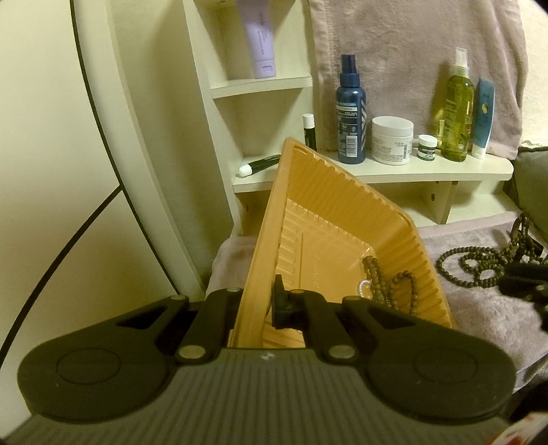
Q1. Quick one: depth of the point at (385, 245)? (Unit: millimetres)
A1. Roughly 330 mm.

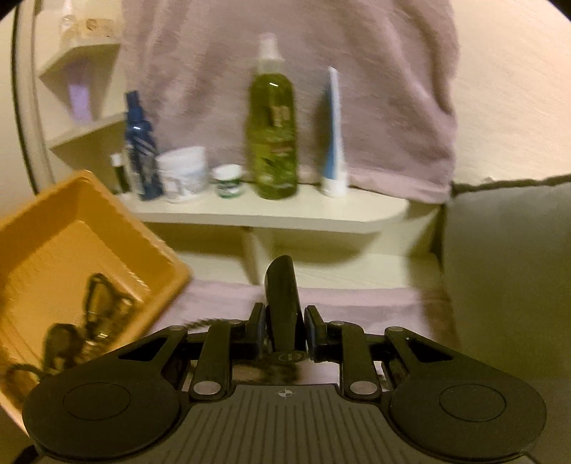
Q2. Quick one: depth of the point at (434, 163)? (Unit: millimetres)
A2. Roughly 268 mm.

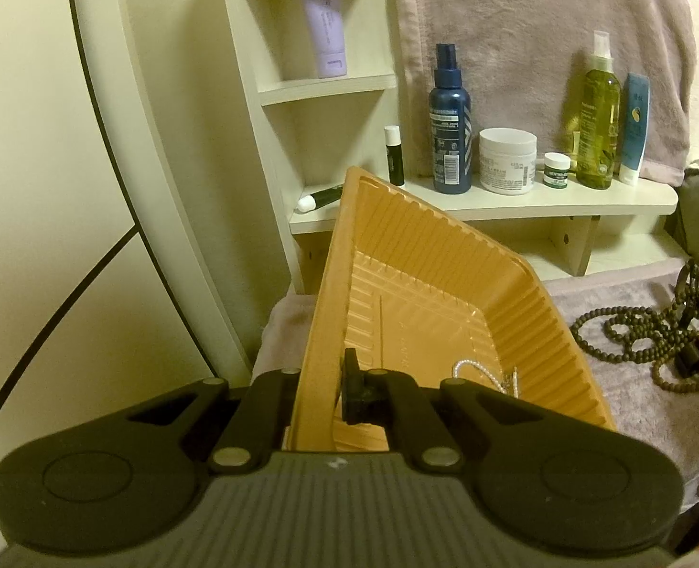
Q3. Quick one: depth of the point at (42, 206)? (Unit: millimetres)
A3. Roughly 245 mm.

